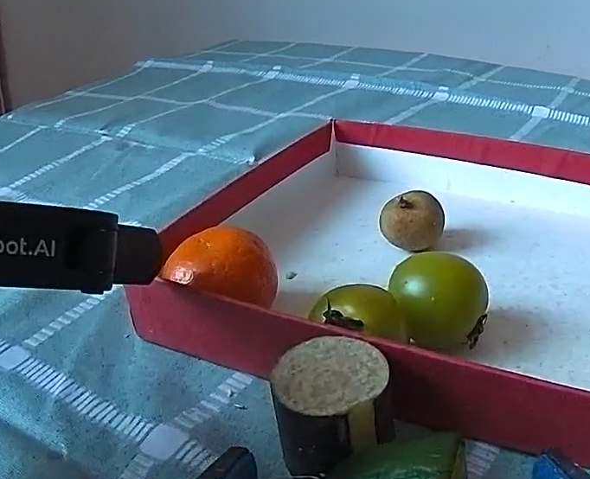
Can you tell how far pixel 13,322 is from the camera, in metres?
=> ~0.274 metres
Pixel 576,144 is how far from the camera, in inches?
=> ~17.4 inches
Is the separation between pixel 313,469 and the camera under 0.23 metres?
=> yes
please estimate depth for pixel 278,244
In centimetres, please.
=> ~31.8 centimetres
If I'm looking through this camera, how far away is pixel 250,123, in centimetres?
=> ~50.8 centimetres
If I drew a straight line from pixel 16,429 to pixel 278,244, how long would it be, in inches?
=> ~6.1 inches
